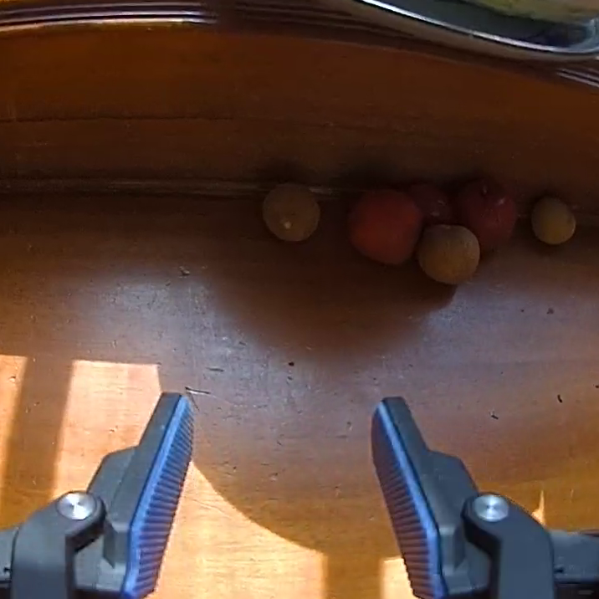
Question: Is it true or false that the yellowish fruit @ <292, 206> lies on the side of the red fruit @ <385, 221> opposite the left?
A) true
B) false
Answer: B)

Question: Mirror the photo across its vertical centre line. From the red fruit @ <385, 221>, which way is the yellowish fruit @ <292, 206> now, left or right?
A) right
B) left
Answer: A)

